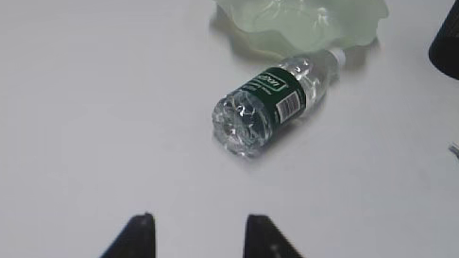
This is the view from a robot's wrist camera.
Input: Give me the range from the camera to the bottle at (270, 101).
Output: 43 cm
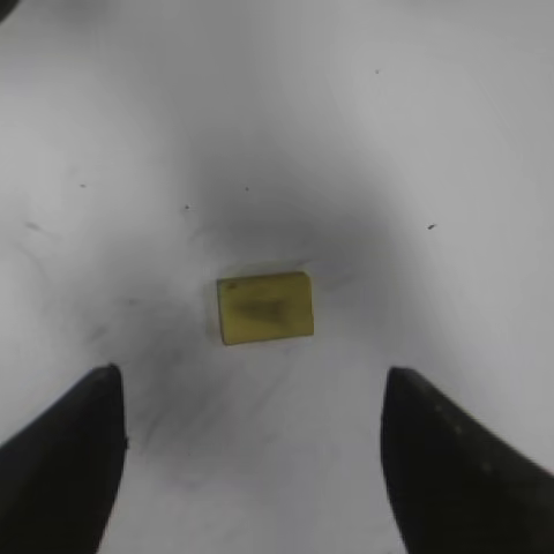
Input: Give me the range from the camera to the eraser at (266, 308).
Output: 19 cm
